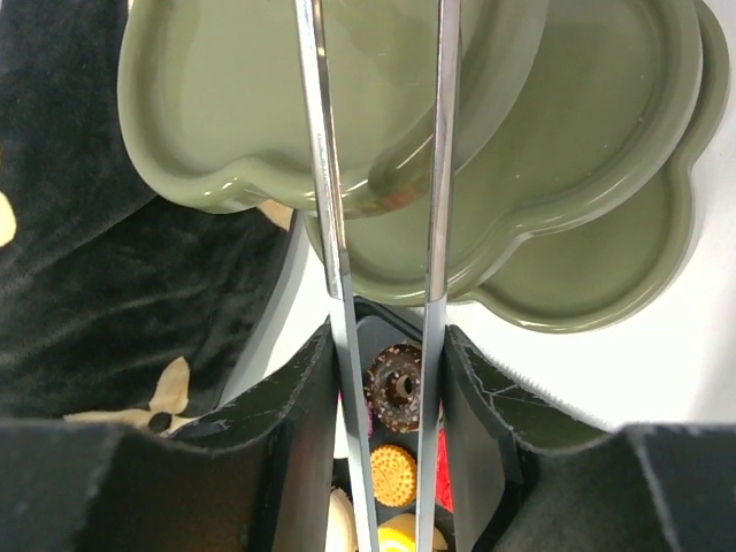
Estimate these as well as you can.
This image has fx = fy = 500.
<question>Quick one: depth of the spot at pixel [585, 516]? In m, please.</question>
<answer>0.043 m</answer>
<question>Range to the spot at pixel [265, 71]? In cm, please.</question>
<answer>18.3 cm</answer>
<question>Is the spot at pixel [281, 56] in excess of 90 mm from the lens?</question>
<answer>yes</answer>
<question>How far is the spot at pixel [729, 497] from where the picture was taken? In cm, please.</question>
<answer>3.0 cm</answer>
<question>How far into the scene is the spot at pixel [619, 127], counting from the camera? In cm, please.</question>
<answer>20.9 cm</answer>
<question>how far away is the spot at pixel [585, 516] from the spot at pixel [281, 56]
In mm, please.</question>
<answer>176 mm</answer>
